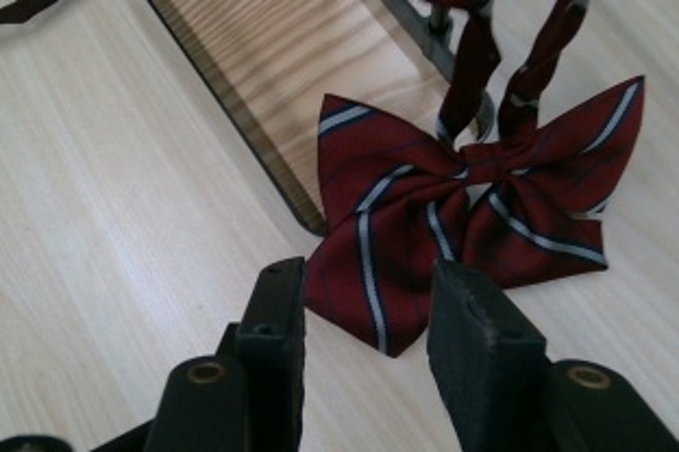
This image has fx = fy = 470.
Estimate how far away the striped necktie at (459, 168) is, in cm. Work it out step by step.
Actual span ≈ 12.8 cm
Edges: (330, 223), (643, 92)
Span in the image = √((643 − 330)² + (223 − 92)²) = 339 px
Depth = focal length × actual span / span in the image = 470 × 12.8 / 339 = 17.7 cm
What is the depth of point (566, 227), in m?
0.199
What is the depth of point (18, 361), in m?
0.246
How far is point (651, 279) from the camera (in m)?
0.214
